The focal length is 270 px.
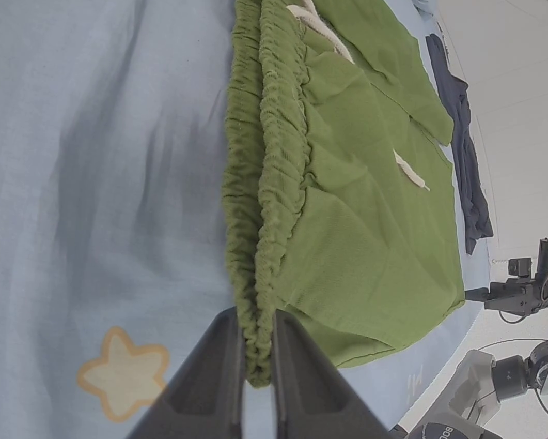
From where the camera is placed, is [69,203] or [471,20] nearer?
[69,203]

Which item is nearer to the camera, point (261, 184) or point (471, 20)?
point (261, 184)

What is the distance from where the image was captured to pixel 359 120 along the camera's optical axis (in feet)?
0.47

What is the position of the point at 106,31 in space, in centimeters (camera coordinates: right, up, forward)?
(-7.2, 7.9, 8.4)

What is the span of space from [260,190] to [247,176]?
0.037ft

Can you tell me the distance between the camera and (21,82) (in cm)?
6.4

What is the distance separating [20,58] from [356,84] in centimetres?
16.4

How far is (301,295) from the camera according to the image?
4.63 inches

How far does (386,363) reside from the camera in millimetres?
223

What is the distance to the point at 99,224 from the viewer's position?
8.7cm

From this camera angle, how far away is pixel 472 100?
0.85 m

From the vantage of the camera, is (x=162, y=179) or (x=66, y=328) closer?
(x=66, y=328)

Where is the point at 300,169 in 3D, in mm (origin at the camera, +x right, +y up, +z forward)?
(11, 19, 104)

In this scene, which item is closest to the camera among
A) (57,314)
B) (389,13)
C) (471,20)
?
(57,314)

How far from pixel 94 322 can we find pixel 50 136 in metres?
0.07

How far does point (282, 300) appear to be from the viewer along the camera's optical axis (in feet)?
0.34

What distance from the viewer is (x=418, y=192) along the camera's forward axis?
0.28 meters

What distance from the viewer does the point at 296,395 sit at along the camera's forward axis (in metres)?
0.06

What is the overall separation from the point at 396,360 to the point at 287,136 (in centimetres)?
24.4

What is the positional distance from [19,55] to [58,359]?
11.1 cm

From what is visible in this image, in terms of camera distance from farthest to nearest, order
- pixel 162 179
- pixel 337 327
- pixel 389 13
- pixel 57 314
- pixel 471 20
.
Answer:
pixel 471 20, pixel 389 13, pixel 337 327, pixel 162 179, pixel 57 314

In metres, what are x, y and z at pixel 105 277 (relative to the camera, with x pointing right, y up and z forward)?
(-0.061, -0.023, 0.087)
